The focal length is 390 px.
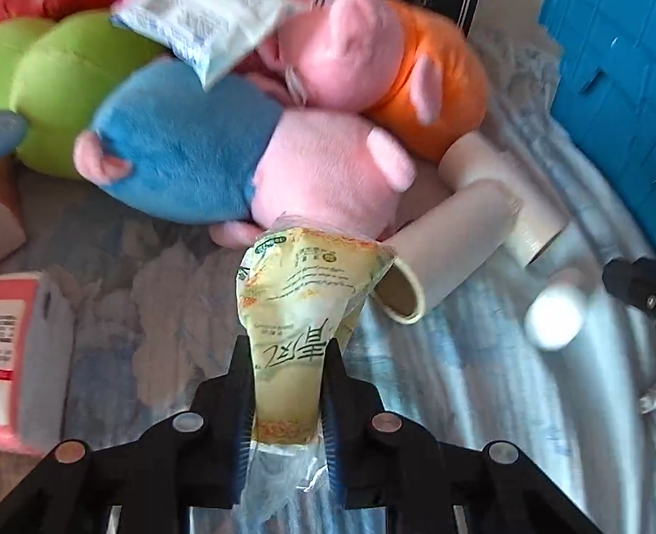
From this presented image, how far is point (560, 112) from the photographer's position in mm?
350

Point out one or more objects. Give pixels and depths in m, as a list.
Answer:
- pale blue striped cloth (461, 391): 0.196 m
- yellow packet (307, 303): 0.105 m

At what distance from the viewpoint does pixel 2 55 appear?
175mm

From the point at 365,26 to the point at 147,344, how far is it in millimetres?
213

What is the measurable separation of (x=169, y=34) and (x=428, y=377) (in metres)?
0.231

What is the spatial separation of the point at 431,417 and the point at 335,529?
7.5 cm

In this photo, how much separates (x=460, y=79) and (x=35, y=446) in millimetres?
330

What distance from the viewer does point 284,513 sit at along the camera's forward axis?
152mm

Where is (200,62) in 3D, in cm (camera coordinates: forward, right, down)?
(16.8, -6.2, -10.3)

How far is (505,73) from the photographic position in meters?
0.401

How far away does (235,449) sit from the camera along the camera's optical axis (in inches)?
2.82

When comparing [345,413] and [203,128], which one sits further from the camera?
[203,128]

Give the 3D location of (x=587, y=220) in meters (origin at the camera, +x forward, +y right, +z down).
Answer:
(0.260, 0.210, -0.034)

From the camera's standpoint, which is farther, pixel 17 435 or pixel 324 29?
pixel 324 29

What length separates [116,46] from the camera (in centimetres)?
18.5

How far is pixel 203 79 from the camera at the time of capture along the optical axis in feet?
0.559

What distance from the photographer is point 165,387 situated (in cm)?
17.6

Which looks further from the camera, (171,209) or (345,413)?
(171,209)
